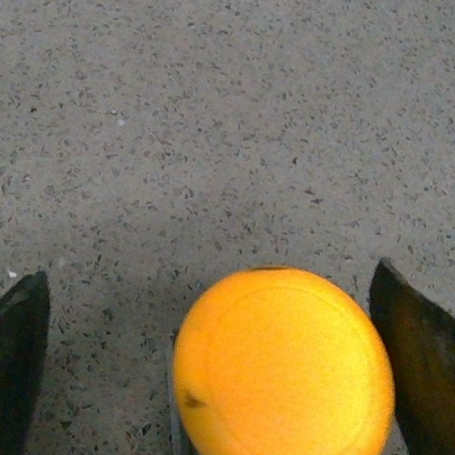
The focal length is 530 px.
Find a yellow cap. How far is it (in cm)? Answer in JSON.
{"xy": [285, 383], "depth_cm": 7.8}
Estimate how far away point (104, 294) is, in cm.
16.4
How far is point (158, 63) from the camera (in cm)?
21.9
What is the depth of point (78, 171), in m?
0.186
